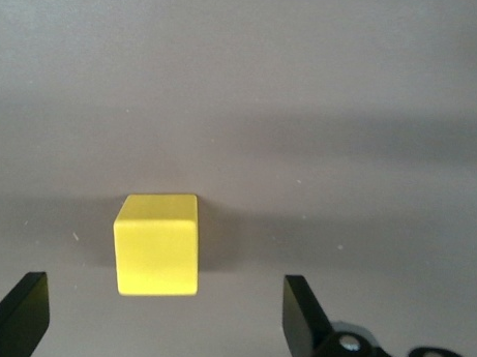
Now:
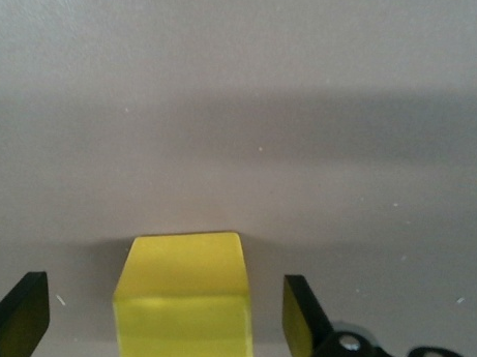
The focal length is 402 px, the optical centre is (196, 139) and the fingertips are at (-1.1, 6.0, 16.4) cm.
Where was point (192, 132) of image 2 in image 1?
[172, 128]
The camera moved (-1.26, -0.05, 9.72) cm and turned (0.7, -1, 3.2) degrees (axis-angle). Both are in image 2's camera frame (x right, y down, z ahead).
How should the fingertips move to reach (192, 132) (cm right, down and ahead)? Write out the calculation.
In image 1: (172, 128)
Lens distortion: small, but the shift is too small to rely on once the turn is undone
Estimated depth ≈ 17.9 cm
Right of the camera = (x - centre x) * depth / focal length = (192 - 196) * 17.9 / 402 = -0.2 cm
Down from the camera = (y - centre y) * depth / focal length = (132 - 139) * 17.9 / 402 = -0.3 cm
From the fingertips = (right, down, depth) - fingertips = (-0.2, -0.3, 17.9) - (-1.1, 6.0, 16.4) = (0.9, -6.3, 1.5) cm
If I closed now, would that point be between the fingertips? no
